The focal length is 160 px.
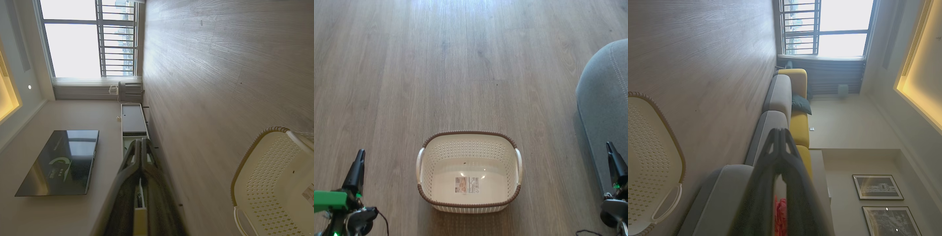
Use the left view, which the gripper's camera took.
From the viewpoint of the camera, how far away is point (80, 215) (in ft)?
5.21

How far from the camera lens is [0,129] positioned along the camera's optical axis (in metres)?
2.46

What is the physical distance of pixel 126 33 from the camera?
3.57 m

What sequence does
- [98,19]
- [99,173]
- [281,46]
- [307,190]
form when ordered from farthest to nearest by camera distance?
[98,19] → [99,173] → [281,46] → [307,190]

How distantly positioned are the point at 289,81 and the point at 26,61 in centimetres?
435.4

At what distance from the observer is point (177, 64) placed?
146.0 centimetres

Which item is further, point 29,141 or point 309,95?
point 29,141

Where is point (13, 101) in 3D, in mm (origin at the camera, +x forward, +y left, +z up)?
(2851, 2731, 305)

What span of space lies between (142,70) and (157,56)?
1.49m

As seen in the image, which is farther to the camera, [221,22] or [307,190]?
[221,22]

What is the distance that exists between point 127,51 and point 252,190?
12.371 feet

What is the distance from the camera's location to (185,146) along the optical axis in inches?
53.20

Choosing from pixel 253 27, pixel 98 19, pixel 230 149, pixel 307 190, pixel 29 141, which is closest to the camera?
pixel 307 190

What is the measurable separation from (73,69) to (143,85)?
1.88 m

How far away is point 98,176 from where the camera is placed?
6.541ft

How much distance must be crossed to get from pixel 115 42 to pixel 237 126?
3.62 m

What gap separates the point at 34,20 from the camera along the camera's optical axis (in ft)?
10.11

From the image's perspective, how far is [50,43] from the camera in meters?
3.61

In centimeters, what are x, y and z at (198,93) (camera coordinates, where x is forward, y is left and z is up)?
(108.9, -26.1, 15.5)

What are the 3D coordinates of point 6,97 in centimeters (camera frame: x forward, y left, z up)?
(274.6, 278.1, 38.4)

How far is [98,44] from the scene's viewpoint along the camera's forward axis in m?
3.66

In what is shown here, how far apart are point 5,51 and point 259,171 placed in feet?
13.08

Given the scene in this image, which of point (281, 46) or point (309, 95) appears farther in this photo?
point (281, 46)
